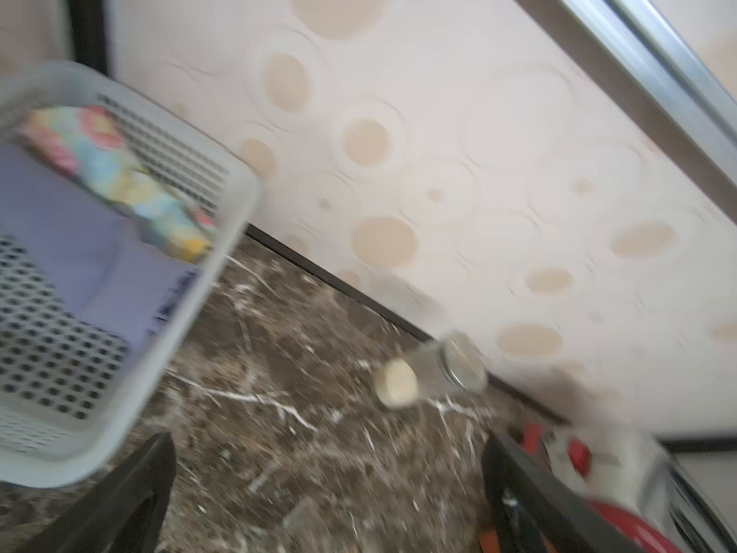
Operator: To place the white basket seen at (14, 404) at the cloth seen at (75, 137), would a person move it down or up in the picture?
[a] down
[b] up
Robot: [b] up
Operator: Relative to the gripper, is the cloth seen at (75, 137) on the right or the left in this photo?
[a] right
[b] left
Robot: [b] left
Operator: Quick check: is the white basket seen at (14, 404) on the right side of the gripper?
[a] No
[b] Yes
Robot: [a] No
